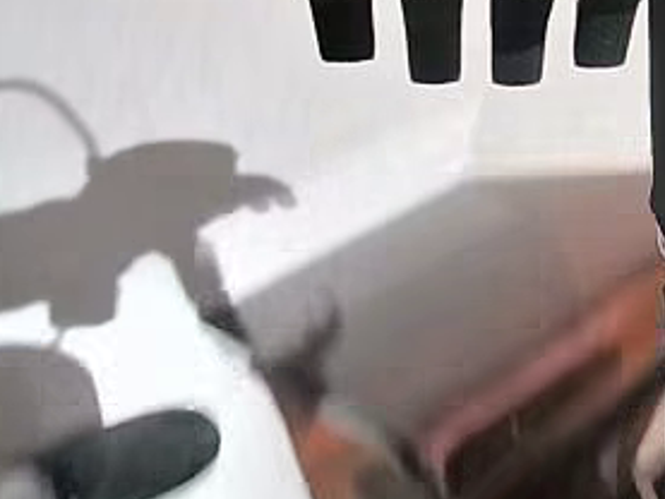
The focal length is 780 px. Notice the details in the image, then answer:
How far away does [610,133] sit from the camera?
68.0 centimetres

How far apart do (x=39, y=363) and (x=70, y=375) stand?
0.067 ft

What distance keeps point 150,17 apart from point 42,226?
16.1 cm

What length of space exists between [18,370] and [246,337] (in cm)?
14.0

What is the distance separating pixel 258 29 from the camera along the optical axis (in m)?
0.59

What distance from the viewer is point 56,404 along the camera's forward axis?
56.6 cm

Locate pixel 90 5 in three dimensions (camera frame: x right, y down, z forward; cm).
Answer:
(-17.0, -17.4, 57.7)

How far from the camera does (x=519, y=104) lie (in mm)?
653

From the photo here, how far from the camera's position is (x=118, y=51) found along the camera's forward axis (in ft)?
1.91

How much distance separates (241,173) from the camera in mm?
596

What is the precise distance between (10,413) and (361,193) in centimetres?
26.6

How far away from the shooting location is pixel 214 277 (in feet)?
1.94

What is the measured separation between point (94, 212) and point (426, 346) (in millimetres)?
259

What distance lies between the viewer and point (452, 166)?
2.101ft

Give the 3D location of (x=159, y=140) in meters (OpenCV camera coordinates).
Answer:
(-0.121, -0.080, 0.586)

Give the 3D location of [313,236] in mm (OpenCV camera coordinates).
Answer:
(-13, -11, 608)

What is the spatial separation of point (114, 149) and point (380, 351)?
0.794ft

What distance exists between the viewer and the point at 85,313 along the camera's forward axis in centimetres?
57.3
